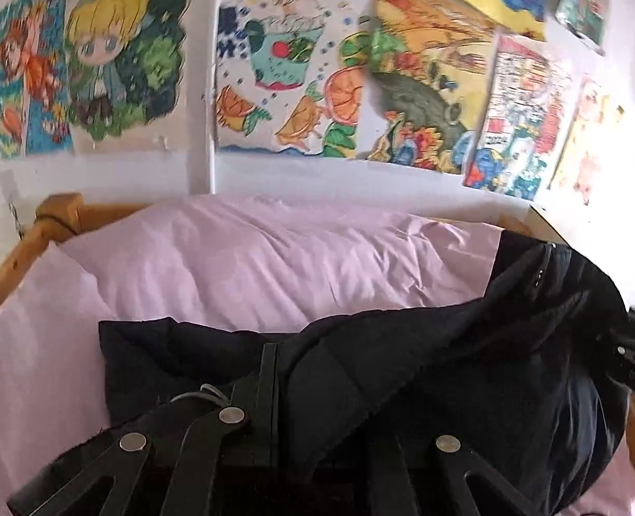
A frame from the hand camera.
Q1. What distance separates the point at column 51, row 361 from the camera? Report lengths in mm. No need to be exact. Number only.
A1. 239

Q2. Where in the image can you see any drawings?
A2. column 282, row 77

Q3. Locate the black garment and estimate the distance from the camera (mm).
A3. column 463, row 388, 149 mm

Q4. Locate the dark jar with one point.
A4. not in the image

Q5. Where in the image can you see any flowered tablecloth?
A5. not in frame

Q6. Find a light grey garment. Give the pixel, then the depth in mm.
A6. not in this picture

